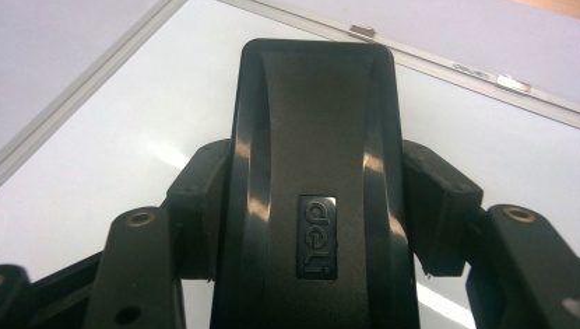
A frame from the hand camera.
far object the black board eraser at (315, 137) vs the spot at pixel (9, 177) = spot at pixel (9, 177)
far object the spot at pixel (540, 182) vs the spot at pixel (366, 136) = spot at pixel (540, 182)
far object the spot at pixel (303, 221) vs the spot at pixel (67, 93) = spot at pixel (67, 93)
